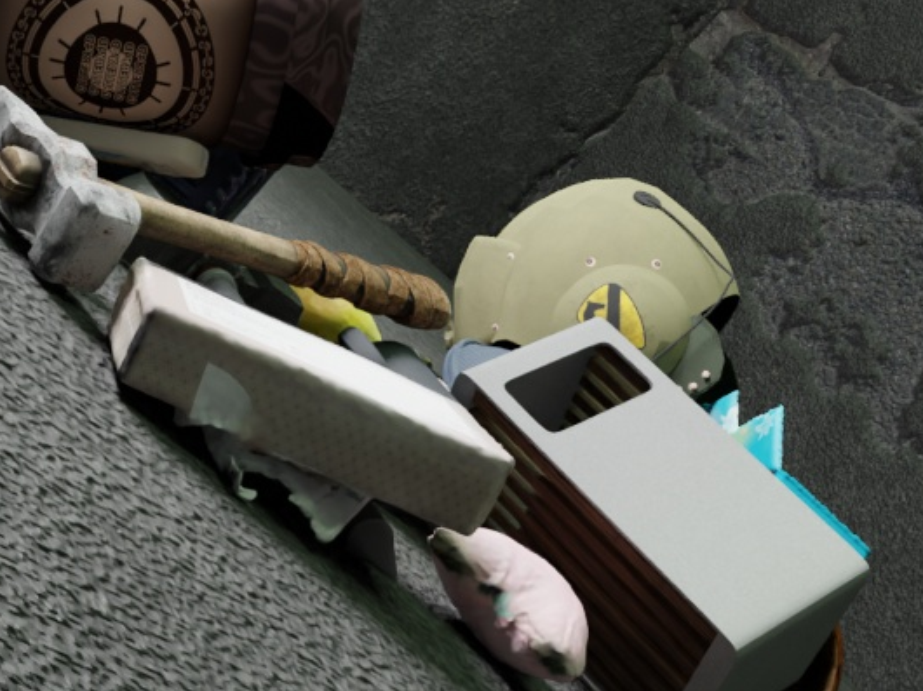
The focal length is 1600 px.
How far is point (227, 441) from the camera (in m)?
0.829
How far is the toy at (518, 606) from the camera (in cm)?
80.9
